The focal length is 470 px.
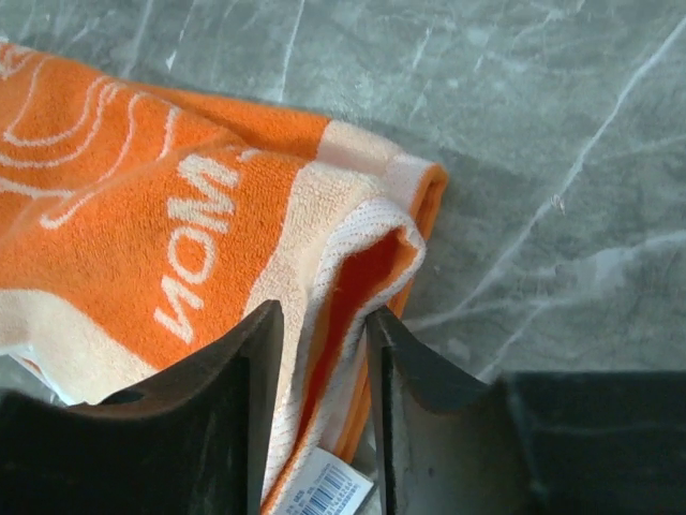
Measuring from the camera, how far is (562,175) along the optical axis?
0.16 metres

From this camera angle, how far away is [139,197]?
0.19 meters

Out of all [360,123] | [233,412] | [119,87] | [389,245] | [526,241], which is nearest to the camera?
[233,412]

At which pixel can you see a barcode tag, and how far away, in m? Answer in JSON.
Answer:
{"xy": [334, 488], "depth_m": 0.175}

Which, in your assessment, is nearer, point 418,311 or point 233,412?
point 233,412

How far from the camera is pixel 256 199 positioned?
164mm

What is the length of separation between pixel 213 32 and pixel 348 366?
0.614ft

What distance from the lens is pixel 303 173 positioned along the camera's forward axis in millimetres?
157

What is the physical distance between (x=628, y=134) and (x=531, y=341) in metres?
0.07

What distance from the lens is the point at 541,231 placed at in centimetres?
15.8

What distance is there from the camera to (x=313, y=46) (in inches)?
8.20

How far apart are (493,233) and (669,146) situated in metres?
0.06

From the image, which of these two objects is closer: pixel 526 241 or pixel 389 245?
pixel 389 245

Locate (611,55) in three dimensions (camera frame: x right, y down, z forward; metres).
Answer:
(0.089, -0.067, 0.153)

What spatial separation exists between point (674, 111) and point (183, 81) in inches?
8.59

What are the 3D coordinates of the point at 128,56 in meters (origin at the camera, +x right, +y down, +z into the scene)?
(-0.125, -0.117, 0.267)

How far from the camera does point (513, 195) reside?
16.4cm

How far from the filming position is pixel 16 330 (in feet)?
0.83
